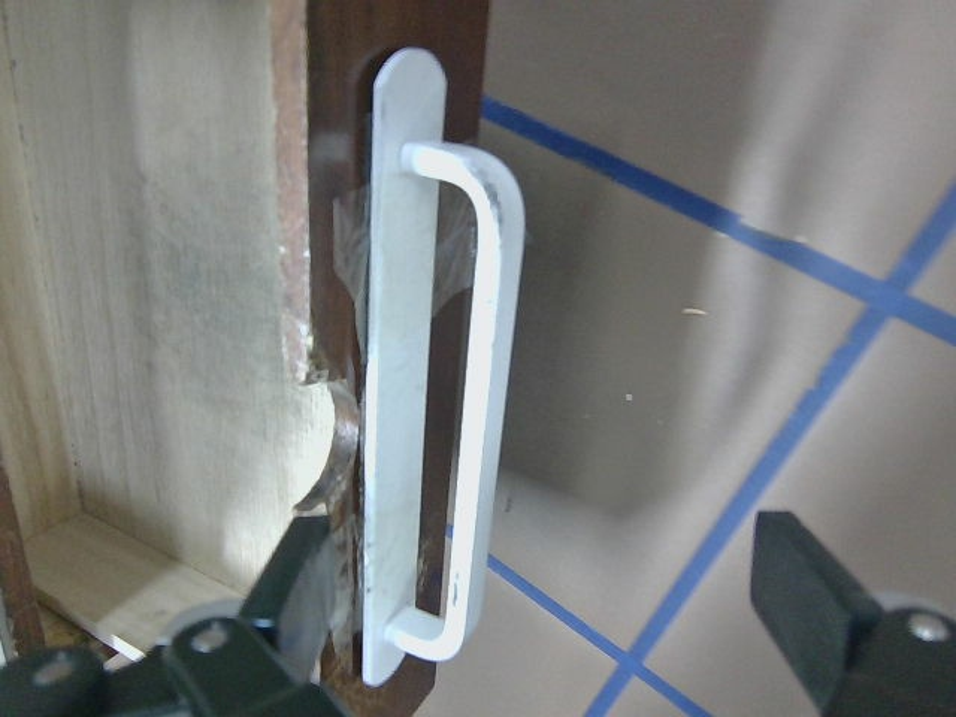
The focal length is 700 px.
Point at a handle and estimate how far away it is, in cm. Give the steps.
Position in the image: (413, 157)
Opposite edges: (367, 366), (507, 370)
Apparent size = sqrt((507 - 367)^2 + (370 - 366)^2) = 140 px
Physical size: about 3.7 cm
Distance from the camera = focal length * physical size / apparent size = 700 * 3.7 / 140 = 18.5 cm
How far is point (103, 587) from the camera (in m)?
0.334
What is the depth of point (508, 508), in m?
0.396
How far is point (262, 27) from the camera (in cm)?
22.6
